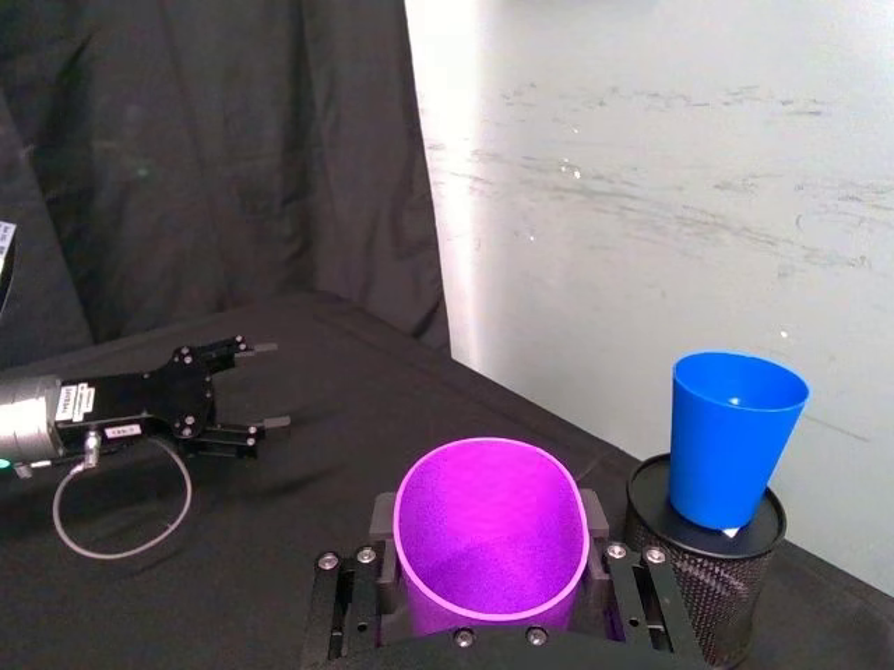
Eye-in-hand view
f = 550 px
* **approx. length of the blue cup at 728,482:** 9.6 cm
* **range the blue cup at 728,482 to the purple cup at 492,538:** 16.1 cm
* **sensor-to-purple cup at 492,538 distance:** 17.8 cm
